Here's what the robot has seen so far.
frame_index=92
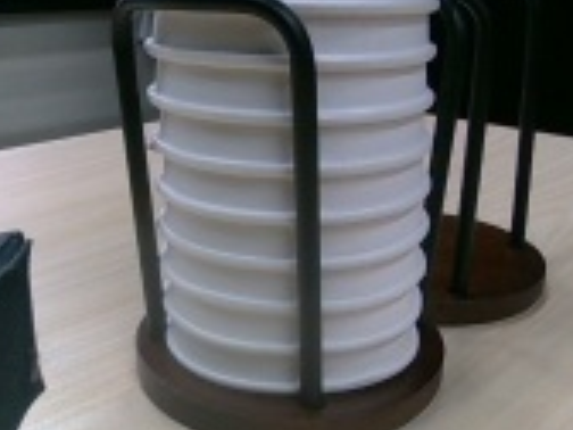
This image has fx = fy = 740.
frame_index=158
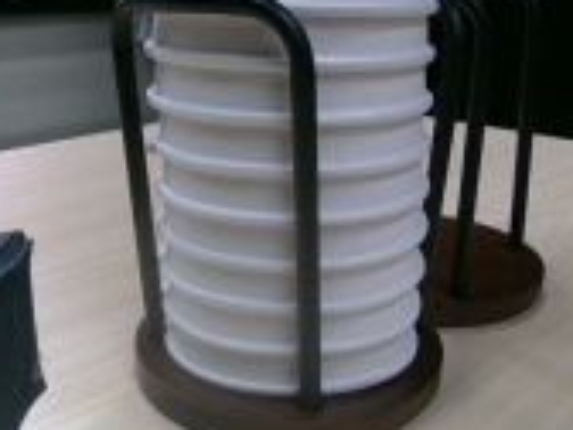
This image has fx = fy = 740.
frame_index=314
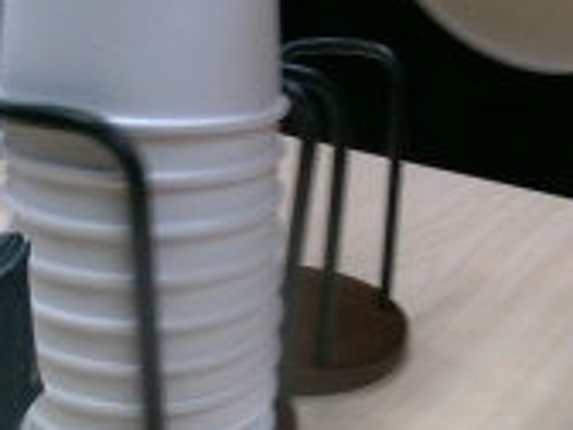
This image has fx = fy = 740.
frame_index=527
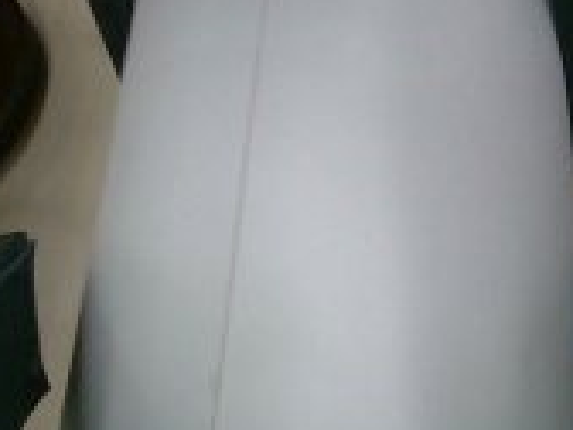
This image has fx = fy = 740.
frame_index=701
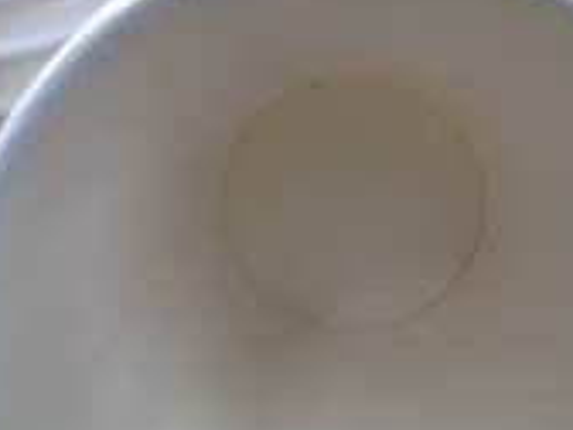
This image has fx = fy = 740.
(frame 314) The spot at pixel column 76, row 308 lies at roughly 202 millimeters from the camera.
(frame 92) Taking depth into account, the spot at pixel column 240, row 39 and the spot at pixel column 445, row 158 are 90 millimeters apart.
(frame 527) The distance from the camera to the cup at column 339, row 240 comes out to 75 millimeters.
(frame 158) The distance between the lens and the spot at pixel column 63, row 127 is 1671 millimeters.
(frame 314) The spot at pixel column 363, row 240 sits 479 millimeters from the camera.
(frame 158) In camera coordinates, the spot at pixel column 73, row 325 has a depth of 287 millimeters.
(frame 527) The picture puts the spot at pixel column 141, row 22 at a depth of 93 millimeters.
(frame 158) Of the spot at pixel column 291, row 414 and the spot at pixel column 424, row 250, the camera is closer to the spot at pixel column 291, row 414.
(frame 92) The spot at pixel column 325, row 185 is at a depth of 203 millimeters.
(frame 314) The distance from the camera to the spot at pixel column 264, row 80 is 207 millimeters.
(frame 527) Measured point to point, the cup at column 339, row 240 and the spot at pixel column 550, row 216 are 25 millimeters apart.
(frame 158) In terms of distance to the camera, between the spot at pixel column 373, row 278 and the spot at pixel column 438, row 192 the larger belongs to the spot at pixel column 438, row 192.
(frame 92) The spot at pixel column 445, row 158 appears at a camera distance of 250 millimeters.
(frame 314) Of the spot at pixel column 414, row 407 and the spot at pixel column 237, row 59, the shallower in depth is the spot at pixel column 237, row 59.
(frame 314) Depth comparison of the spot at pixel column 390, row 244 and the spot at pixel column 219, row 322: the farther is the spot at pixel column 390, row 244.
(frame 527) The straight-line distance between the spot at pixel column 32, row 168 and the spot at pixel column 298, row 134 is 175 millimeters.
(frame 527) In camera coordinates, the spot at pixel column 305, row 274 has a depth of 74 millimeters.
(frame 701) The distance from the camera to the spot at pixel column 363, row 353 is 125 millimeters.
